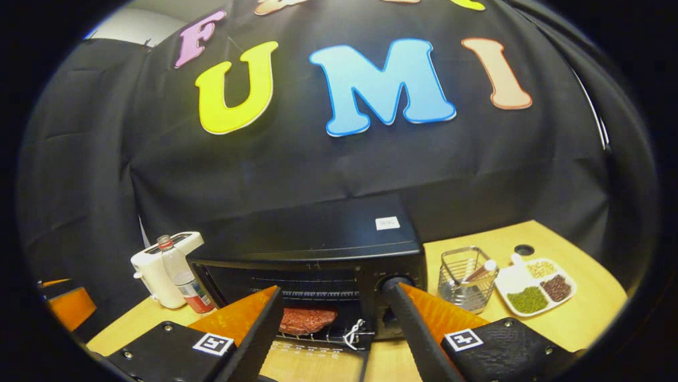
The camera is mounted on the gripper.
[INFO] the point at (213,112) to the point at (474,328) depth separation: 49.5 cm.
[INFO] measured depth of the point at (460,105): 46.5 cm.
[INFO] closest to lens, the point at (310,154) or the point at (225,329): The point at (225,329).
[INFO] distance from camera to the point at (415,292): 12.0 cm.
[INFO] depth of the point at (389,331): 23.0 cm.
